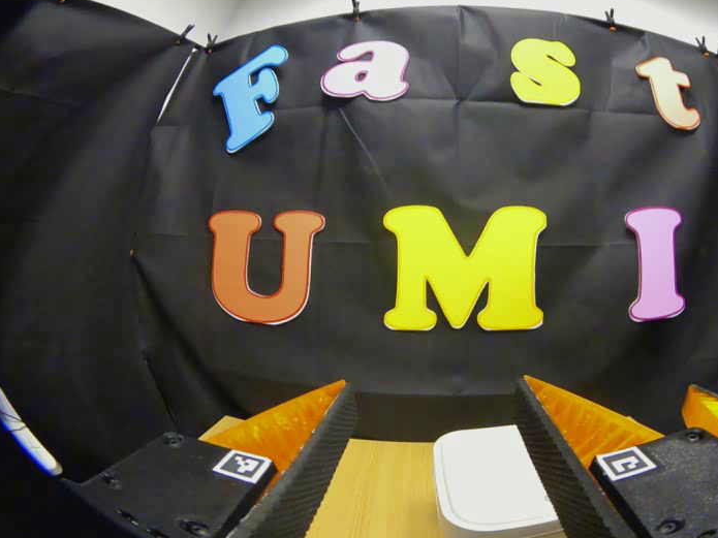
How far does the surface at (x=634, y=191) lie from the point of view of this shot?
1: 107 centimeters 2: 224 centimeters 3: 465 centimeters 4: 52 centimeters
4
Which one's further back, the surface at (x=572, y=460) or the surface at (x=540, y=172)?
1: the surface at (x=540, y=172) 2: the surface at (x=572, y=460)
1
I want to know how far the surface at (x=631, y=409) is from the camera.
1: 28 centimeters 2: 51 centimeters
2
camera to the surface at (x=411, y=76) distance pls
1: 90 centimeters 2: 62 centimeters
2
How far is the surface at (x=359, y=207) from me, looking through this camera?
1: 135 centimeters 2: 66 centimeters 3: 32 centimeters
2
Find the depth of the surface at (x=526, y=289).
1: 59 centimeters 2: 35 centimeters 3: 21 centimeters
1
